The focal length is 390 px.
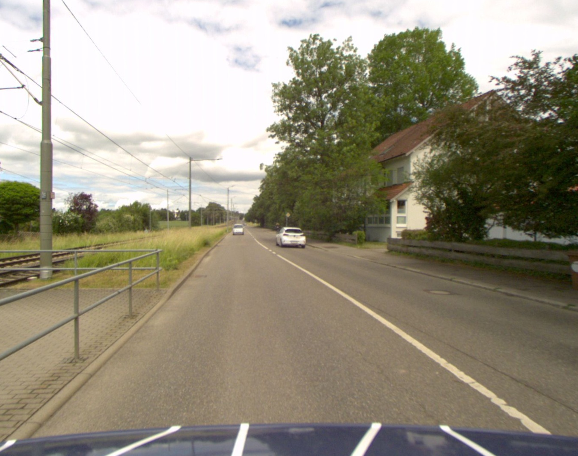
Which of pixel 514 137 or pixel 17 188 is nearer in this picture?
pixel 514 137

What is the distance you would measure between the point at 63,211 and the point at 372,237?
3706cm

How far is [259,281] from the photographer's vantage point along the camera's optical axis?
1159 centimetres

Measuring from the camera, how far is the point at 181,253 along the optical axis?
1485 cm

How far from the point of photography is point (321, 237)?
1458 inches

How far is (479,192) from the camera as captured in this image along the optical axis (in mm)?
14497

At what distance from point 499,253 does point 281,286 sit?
24.3 ft

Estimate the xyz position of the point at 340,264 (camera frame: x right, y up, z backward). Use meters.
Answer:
(2.08, -1.56, -16.80)

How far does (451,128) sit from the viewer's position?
41.2 ft

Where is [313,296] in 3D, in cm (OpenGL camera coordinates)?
(52, -159, -915)

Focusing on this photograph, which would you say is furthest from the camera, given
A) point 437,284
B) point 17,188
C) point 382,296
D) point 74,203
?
point 74,203

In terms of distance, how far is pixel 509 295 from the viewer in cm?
975

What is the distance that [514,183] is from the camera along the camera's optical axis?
11042 millimetres

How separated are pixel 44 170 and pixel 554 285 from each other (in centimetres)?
1436

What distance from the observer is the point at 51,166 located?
10.7m

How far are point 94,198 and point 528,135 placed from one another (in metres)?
53.5

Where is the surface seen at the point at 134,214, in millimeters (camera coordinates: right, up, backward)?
(-31399, 2654, -75311)

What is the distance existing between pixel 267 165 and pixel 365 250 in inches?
620

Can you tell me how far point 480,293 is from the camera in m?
10.3

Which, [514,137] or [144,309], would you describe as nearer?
[144,309]

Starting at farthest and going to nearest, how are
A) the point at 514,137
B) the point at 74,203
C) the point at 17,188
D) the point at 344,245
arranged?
the point at 74,203 → the point at 17,188 → the point at 344,245 → the point at 514,137

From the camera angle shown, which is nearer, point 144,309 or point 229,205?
point 144,309

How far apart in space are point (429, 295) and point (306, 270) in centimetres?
523
